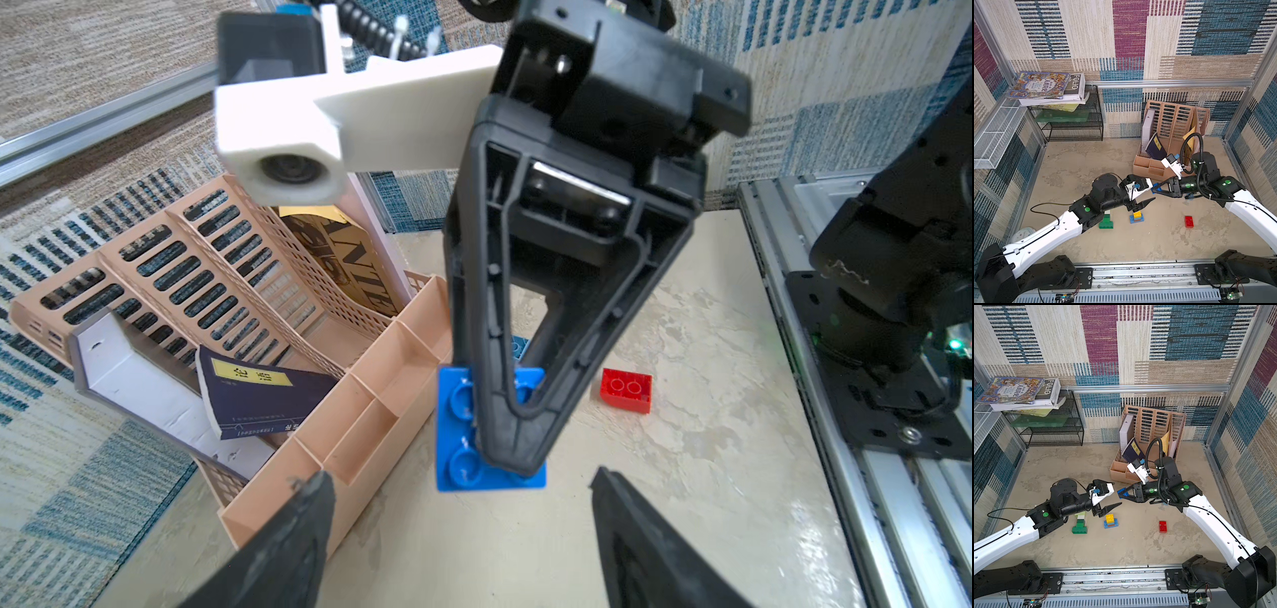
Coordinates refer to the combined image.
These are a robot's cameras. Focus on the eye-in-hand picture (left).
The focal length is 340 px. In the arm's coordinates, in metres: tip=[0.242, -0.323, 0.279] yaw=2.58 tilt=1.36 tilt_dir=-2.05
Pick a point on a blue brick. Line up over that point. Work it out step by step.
Blue brick: at (456, 421)
Where the gripper would land: (470, 487)
Gap right in the image ≈ 0.001 m
Gap up in the image ≈ 0.012 m
Image right, in the arm's axes = (cos(yaw), sin(yaw)) = (cos(2.58), sin(2.58)) = (-0.846, 0.533)
Image up, in the arm's axes = (-sin(yaw), cos(yaw)) = (-0.533, -0.846)
Move = gap right · image right + gap up · image up = 0.001 · (-0.846, 0.533) + 0.012 · (-0.533, -0.846) = (-0.007, -0.010) m
New position = tip + move = (0.242, -0.323) + (-0.007, -0.010) = (0.235, -0.333) m
Distance to move = √((-0.007)² + (-0.010)²) = 0.012 m
Lined up to begin with (within 0.02 m)? 0.012 < 0.02, so yes
